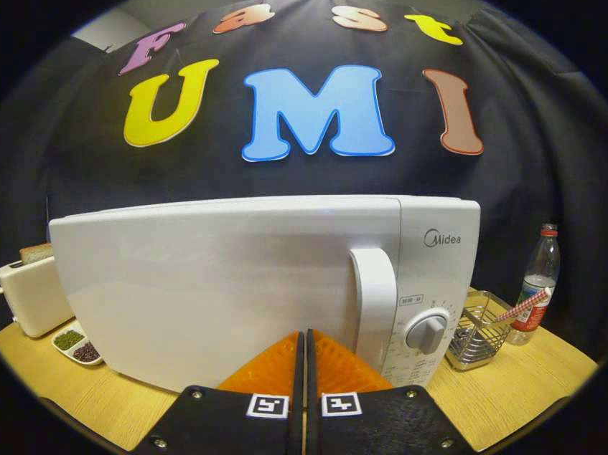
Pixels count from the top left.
Determine the distance from point [227, 347] to the microwave at [242, 289]. Answer in inches.
They're about 2.5 inches apart.

For this image, determine the depth of the microwave at [242, 289]. Answer in inches.
About 5.6 inches.

Depth estimate for the white door at [199, 289], please. Answer in inches.
It's roughly 5.6 inches from the lens.

Quick one: point [497, 238] or point [329, 237], which is farther out from the camera?
Farther: point [497, 238]

how far the white door at [199, 289] from point [302, 214]
Answer in inches.
Close to 3.5 inches.

Depth check: which is nearer the camera, point [340, 362] or point [302, 214]?
Point [340, 362], it seems.

